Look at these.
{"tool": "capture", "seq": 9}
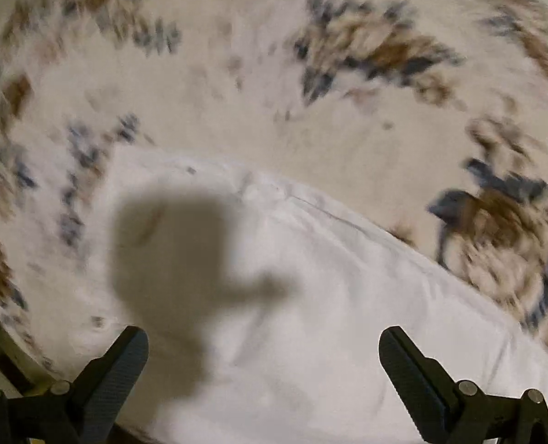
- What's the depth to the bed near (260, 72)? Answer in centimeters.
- Roughly 24.5 centimetres
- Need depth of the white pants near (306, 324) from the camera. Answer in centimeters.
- Roughly 21.9 centimetres
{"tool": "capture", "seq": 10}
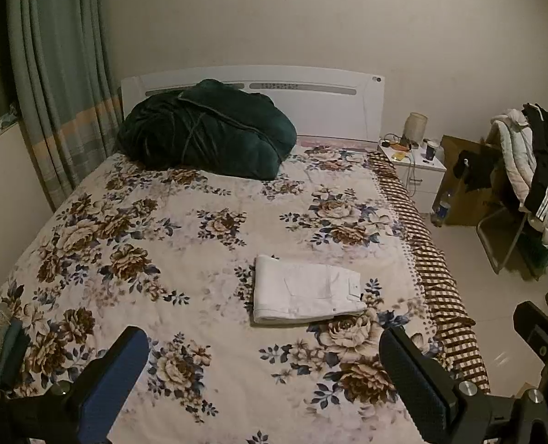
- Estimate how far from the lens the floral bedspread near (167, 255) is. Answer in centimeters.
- Roughly 90.6 centimetres
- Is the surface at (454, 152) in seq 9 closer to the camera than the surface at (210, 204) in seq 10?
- Yes
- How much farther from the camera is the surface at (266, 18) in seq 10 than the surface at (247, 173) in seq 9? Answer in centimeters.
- 119.0 centimetres
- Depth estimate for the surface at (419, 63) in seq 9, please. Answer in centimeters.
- Roughly 23.4 centimetres
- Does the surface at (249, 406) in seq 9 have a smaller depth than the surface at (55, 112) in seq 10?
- Yes
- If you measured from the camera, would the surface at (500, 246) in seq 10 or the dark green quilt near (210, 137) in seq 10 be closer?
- The dark green quilt near (210, 137) in seq 10
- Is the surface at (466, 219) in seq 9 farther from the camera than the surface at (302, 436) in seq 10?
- No
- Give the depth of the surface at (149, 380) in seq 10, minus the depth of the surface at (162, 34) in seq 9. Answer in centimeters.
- 31.4 centimetres
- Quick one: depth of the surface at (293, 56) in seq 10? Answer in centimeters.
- Roughly 158.0 centimetres
